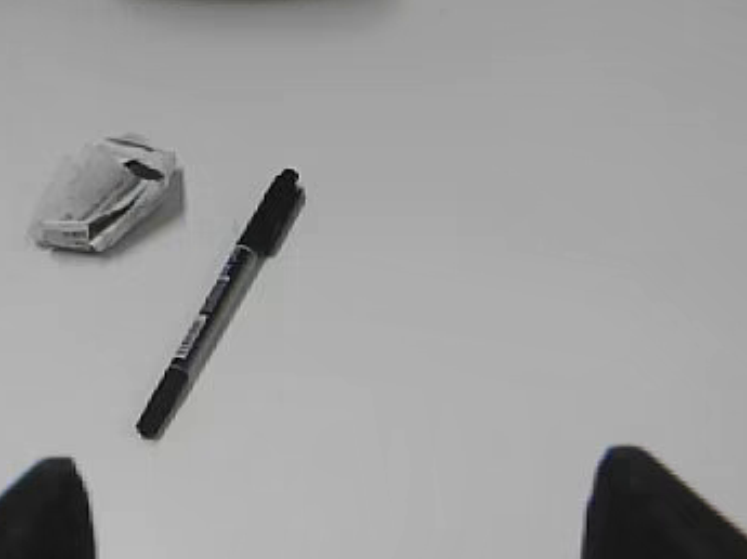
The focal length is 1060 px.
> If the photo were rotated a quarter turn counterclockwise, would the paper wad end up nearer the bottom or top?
Bottom.
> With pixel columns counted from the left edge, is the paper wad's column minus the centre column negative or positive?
Negative.
